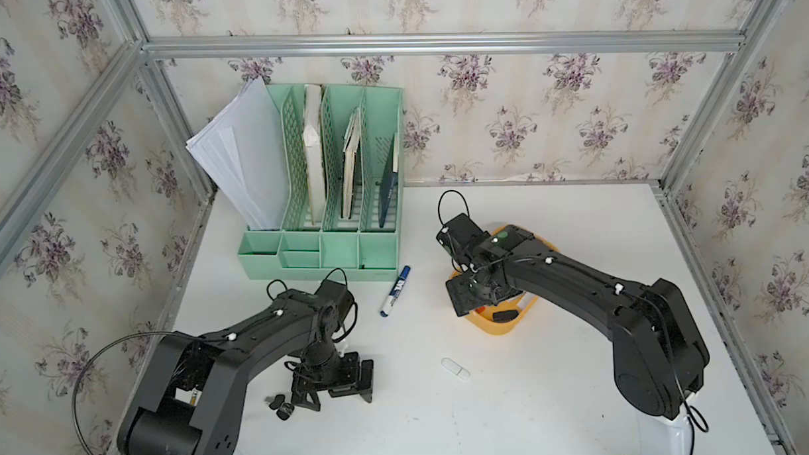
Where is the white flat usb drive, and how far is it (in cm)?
(509, 369), 92.3 cm
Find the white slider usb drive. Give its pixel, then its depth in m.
(418, 420), 0.859 m
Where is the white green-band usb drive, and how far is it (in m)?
(461, 354), 0.930 m
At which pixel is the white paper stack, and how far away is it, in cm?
(244, 148), 97.1 cm
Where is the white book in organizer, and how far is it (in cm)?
(314, 131), 94.5 cm
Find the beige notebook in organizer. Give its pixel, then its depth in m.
(353, 134), 1.030 m
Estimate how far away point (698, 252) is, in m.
1.163
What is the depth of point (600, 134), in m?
1.188
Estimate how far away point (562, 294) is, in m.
0.595
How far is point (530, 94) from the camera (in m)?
1.093
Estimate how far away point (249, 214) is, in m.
1.025
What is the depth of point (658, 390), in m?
0.507
